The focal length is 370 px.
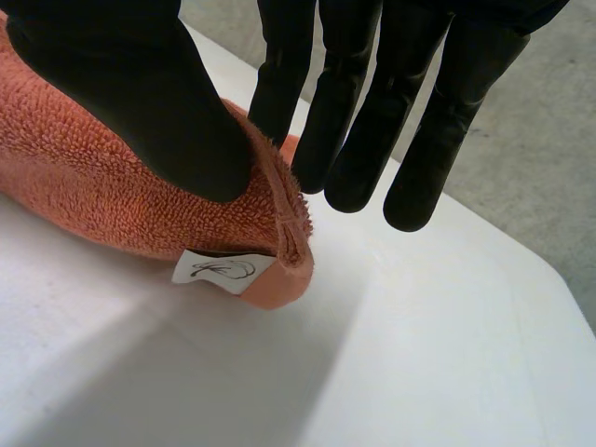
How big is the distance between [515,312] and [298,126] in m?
0.380

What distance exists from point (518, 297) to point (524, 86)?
32.4 cm

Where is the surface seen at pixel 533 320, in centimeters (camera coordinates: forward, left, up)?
(37.8, -24.8, -10.4)

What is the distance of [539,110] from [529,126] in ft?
0.082

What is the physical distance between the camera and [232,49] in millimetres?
684

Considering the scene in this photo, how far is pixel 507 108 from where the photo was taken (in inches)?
21.75

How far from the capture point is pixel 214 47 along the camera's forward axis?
660 mm

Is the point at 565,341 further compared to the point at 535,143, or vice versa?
the point at 535,143

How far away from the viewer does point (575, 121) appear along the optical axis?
0.526 m

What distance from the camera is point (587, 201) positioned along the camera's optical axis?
553mm

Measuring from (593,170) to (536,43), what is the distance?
205 millimetres

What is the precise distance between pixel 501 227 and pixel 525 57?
0.263 metres

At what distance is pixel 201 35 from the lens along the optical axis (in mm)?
688

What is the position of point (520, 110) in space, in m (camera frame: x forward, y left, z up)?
(0.547, -0.339, 0.166)

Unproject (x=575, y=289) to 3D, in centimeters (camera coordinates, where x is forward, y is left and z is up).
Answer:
(60.0, -46.3, -11.4)

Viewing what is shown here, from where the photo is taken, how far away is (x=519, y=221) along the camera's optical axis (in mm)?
598

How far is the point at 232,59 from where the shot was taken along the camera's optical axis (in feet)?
2.163

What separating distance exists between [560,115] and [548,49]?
0.094m

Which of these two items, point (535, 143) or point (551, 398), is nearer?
point (551, 398)

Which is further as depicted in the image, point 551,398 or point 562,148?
point 562,148

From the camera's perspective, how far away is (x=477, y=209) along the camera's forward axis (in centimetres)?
61.6
